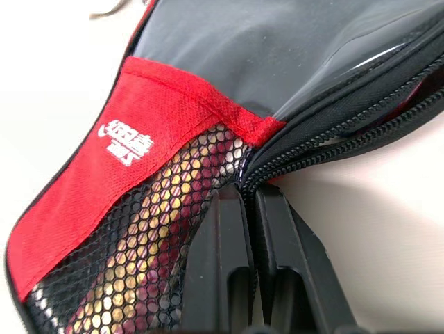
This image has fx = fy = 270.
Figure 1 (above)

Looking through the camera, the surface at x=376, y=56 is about 8 centimeters away.
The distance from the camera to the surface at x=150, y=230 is 10 centimeters.
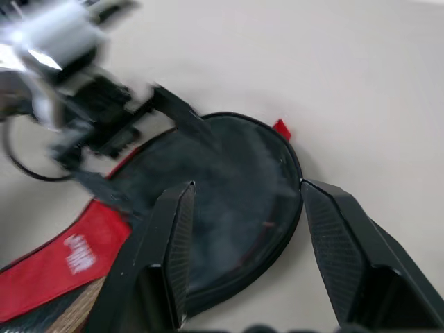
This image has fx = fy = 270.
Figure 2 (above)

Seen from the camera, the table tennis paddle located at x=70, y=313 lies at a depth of 20 centimeters.
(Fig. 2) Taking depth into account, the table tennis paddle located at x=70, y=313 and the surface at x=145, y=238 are 18 centimeters apart.
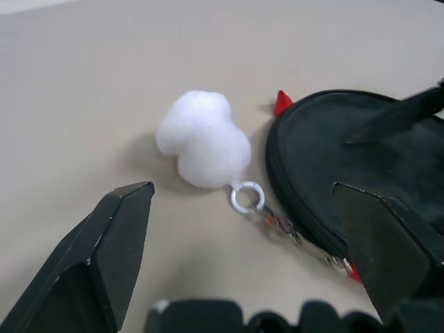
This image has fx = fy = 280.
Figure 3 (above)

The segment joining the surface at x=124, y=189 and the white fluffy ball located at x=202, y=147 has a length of 8 centimeters.
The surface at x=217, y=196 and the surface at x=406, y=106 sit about 16 centimeters from each other.
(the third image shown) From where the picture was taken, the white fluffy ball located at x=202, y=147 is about 16 centimeters away.
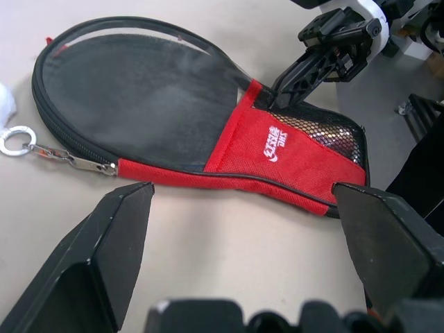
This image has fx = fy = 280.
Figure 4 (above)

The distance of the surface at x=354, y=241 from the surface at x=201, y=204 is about 11 centimeters.
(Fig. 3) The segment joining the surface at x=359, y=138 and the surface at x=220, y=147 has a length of 13 centimeters.
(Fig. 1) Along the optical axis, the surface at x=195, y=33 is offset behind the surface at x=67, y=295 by 3 centimeters.
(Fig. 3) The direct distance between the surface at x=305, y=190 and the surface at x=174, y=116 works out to 9 centimeters.
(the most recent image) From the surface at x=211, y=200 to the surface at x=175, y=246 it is 4 centimeters.
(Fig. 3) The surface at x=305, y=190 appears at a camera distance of 17 centimeters.
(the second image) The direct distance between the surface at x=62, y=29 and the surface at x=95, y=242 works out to 16 centimeters.
